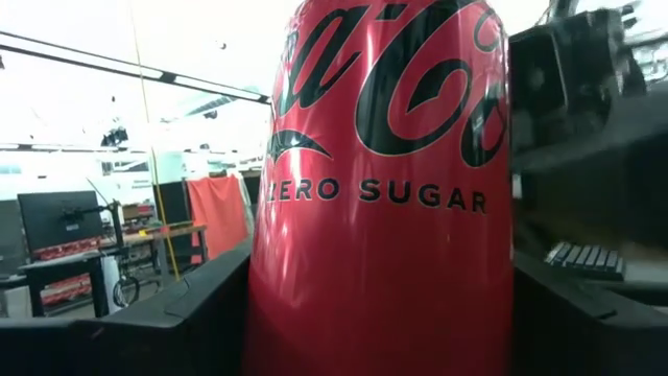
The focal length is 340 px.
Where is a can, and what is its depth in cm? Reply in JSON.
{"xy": [381, 179], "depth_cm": 6.7}
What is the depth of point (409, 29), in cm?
7.1
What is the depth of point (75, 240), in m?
2.675
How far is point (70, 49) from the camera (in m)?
2.386
